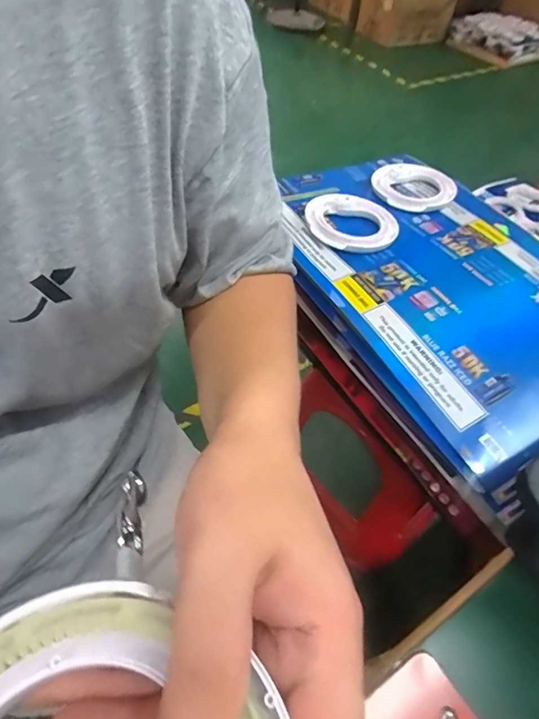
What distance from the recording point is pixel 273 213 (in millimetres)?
320

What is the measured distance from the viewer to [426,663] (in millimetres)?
214

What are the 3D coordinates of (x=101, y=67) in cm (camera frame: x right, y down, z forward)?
(-6.7, -11.7, 18.1)

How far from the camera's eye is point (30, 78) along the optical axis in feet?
0.559

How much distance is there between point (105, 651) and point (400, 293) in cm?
51.2

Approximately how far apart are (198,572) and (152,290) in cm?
16.4

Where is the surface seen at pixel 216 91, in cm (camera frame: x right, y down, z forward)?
(-2.5, -12.5, 21.0)

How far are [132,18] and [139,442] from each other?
12.44 inches

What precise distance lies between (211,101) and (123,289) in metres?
0.105

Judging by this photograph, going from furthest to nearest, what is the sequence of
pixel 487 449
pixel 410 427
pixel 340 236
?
pixel 340 236 → pixel 410 427 → pixel 487 449

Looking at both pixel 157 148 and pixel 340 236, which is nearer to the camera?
pixel 157 148

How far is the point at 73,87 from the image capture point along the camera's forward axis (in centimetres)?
17.8

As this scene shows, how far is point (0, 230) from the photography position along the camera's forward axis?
18.8cm

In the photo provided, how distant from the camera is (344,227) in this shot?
2.182ft

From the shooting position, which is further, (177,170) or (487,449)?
(487,449)

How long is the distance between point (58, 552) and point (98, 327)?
0.201 meters

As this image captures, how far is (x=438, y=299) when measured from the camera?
0.573 m

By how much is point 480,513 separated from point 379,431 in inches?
6.19

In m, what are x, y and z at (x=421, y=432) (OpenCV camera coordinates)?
(0.168, 0.080, 0.498)

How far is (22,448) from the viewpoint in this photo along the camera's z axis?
0.993 feet

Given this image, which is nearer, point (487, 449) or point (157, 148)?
point (157, 148)

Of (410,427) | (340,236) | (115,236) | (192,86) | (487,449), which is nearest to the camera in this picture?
(192,86)

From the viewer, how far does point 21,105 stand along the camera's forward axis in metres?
0.172
